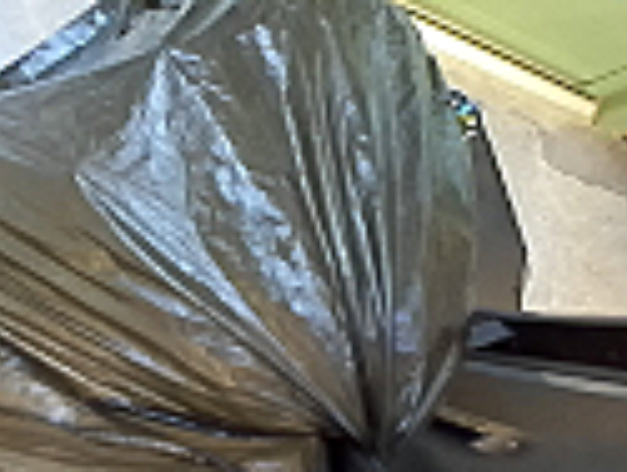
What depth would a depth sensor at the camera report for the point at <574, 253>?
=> 110.2 cm
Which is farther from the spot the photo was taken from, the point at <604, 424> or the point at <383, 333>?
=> the point at <604, 424>
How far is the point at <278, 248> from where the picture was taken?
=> 12.5 cm
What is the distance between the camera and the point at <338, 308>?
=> 12.2 cm
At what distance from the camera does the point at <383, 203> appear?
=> 13.6 cm
